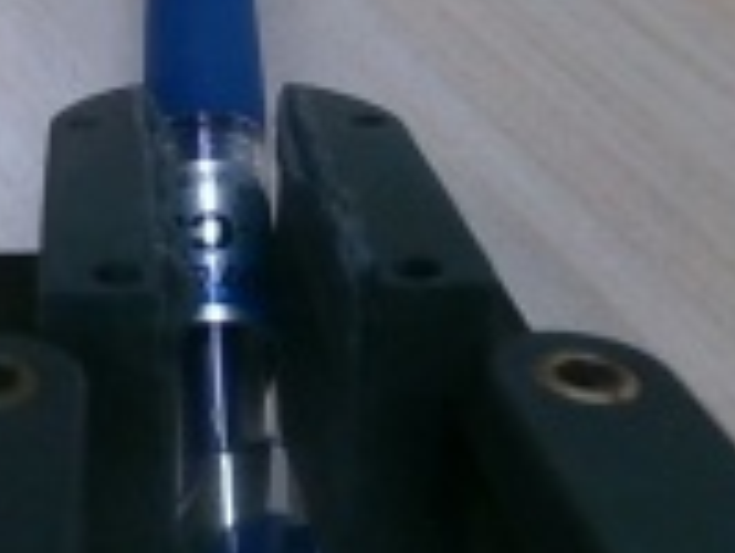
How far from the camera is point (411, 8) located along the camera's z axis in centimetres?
13.1

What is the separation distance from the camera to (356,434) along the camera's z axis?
0.076m

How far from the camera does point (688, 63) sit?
0.430 feet

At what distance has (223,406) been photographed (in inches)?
3.32

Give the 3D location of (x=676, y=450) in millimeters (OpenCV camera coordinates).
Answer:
(15, 9, 67)

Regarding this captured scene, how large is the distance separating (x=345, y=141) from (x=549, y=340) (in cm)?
2.3

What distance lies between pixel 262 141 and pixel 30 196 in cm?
3.1

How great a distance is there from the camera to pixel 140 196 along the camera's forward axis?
0.081 m

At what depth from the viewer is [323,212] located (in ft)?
0.270

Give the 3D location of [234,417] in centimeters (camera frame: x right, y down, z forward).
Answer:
(-0.9, 1.0, 8.4)

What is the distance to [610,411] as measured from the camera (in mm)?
70

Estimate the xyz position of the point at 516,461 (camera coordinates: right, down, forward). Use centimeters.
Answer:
(0.7, 0.9, 6.8)

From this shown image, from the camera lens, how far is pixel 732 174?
0.414 feet

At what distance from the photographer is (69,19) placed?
0.125m
